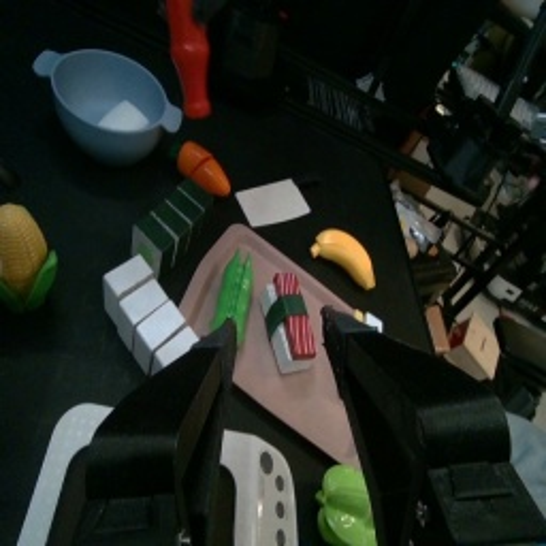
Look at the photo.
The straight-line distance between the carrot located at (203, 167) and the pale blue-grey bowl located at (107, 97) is 0.148 metres.
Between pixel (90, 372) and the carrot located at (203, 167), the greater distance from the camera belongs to the carrot located at (203, 167).
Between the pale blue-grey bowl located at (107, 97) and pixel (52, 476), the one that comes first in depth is pixel (52, 476).
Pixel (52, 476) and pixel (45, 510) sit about 0.015 metres from each other.
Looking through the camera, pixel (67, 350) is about 0.274 metres away.
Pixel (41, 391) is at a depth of 0.252 metres.
